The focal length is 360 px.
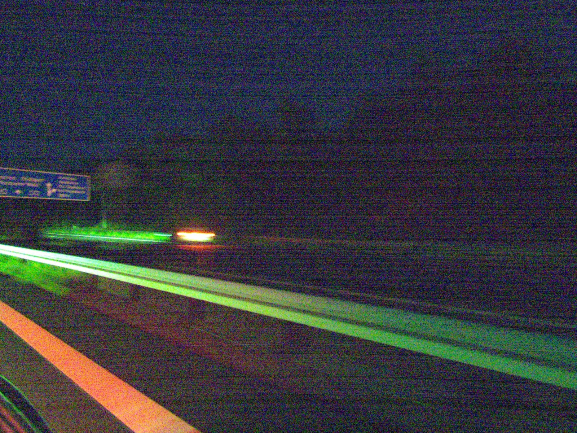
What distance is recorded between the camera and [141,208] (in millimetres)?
56573

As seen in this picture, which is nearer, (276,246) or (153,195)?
(276,246)

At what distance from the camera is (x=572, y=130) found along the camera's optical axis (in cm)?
2185

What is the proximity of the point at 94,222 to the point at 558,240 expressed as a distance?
72332 mm

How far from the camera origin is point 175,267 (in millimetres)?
12243

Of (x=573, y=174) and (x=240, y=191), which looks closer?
(x=573, y=174)

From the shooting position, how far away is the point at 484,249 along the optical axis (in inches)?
769

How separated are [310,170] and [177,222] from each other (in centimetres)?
2381

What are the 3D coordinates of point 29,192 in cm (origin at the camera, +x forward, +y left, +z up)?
(5428, 3829, 346)

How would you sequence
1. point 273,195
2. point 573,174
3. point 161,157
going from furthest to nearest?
point 161,157
point 273,195
point 573,174

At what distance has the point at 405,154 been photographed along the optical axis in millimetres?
26302

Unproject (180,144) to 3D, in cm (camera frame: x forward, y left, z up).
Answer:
(5310, 1586, 1017)

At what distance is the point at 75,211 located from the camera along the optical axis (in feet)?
248

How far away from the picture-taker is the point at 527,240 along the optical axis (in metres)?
21.5

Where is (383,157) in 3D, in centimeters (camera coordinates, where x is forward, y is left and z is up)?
(2784, -746, 445)

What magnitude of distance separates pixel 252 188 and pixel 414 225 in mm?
18306

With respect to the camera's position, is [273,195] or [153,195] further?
[153,195]

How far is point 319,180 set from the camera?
1312 inches

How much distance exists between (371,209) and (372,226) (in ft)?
6.10

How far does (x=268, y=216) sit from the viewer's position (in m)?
37.4

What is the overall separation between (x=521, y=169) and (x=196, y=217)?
3584 cm

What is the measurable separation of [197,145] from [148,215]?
1677cm

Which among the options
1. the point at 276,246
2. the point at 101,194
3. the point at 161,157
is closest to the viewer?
the point at 276,246
